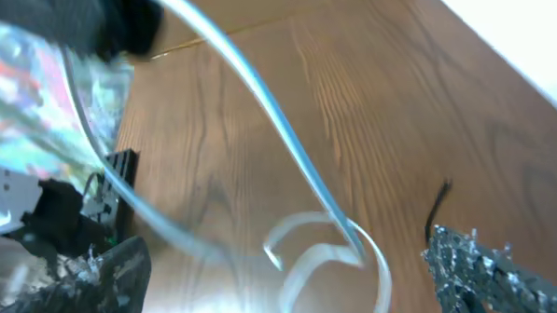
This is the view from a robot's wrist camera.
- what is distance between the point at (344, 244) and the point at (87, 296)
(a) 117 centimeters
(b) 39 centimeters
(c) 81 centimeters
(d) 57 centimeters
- b
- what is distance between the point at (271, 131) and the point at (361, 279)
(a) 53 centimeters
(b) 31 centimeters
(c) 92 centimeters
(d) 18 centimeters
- b
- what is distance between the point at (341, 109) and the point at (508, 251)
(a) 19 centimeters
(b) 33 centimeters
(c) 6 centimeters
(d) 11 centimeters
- b
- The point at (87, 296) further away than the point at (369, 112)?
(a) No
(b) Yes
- a
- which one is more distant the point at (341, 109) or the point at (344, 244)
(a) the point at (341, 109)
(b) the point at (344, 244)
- a
